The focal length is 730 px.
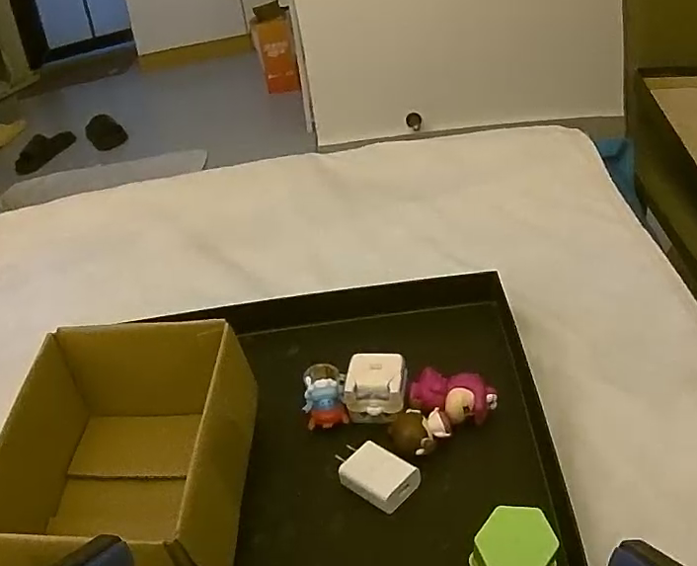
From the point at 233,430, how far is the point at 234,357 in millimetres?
57

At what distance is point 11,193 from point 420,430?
1985 millimetres

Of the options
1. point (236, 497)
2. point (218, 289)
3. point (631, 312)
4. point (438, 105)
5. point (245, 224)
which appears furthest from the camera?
point (438, 105)

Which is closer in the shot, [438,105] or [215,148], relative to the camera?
[438,105]

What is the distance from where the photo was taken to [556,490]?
46.3 cm

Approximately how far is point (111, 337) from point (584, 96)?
5.378ft

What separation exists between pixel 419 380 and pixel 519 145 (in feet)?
1.544

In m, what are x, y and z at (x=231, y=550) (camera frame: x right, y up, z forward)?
(-0.075, -0.167, 0.442)

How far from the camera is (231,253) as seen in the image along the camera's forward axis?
798 millimetres

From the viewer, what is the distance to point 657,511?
446mm

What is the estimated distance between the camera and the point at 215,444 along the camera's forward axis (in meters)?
0.448

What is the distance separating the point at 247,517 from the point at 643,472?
0.280 m

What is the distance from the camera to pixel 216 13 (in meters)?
2.807

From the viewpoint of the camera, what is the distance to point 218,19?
2.826 metres

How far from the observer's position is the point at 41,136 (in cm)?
228.7

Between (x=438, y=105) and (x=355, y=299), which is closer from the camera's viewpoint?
(x=355, y=299)

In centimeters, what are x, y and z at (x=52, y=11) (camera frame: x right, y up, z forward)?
(-141.2, 133.4, 320.1)

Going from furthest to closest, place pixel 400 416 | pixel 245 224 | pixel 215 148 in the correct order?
pixel 215 148
pixel 245 224
pixel 400 416

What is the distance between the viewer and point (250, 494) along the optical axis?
0.512 metres

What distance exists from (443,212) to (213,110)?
177.8cm

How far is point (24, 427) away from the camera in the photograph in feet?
1.566

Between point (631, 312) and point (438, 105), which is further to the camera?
point (438, 105)

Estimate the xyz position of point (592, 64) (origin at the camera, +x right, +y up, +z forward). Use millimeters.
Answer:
(630, 582, 1809)
